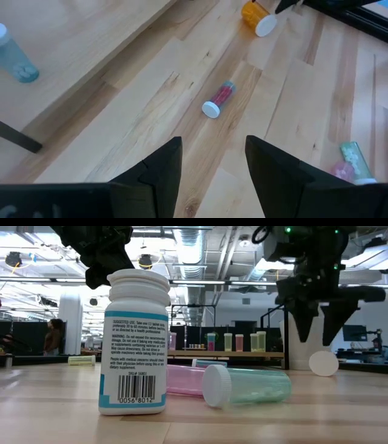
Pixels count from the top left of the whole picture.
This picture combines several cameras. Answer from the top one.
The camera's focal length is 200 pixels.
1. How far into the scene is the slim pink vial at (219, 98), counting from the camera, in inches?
approx. 11.5 inches
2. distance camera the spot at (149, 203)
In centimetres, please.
approx. 5.5 centimetres
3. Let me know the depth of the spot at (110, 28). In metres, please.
approx. 0.283 metres
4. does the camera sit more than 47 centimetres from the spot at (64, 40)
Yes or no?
no
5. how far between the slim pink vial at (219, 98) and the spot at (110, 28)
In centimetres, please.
approx. 19.0 centimetres
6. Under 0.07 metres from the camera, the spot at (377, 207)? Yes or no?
yes
